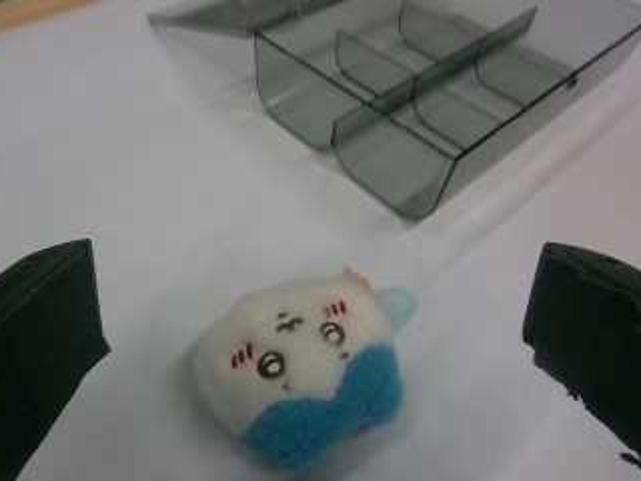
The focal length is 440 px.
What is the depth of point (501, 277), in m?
0.18
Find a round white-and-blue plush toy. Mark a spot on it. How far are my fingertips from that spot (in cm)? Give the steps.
Where the fingertips would meet: pixel (307, 269), depth ≈ 11.4 cm
Round white-and-blue plush toy: pixel (297, 373), depth ≈ 12.7 cm
Ahead = object depth - fingertip depth = 12.7 - 11.4 = 1.3 cm
Right of the fingertips ≈ -0.2 cm
Down from the fingertips ≈ 3.1 cm
Total distance = √(ahead² + right² + down²) = √(1.3² + (-0.2)² + 3.1²) = 3.4 cm
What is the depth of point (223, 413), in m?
0.13
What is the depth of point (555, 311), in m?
0.08
